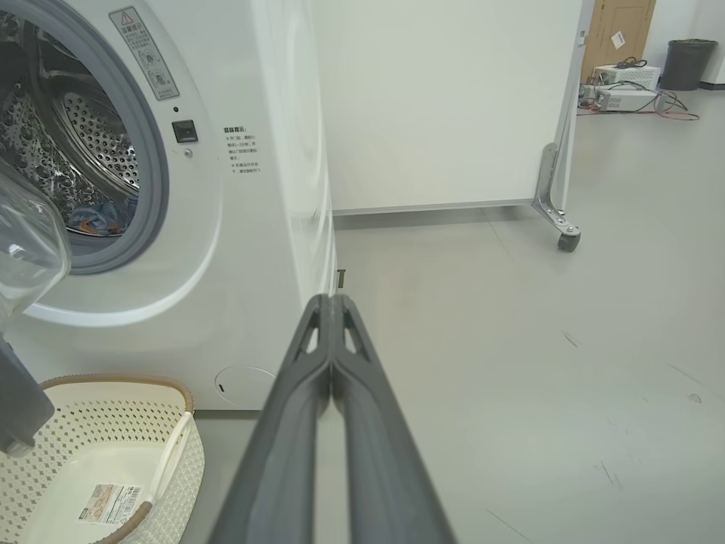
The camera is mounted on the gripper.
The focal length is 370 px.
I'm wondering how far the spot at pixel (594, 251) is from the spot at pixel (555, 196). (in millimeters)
approx. 245mm
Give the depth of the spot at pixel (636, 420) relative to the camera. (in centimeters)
approx. 53.1cm
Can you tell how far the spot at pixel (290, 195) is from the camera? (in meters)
approx. 0.379m
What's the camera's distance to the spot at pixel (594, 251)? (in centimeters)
approx. 93.4cm
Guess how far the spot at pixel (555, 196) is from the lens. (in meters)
approx. 1.119m
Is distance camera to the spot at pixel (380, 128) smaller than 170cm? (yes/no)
yes
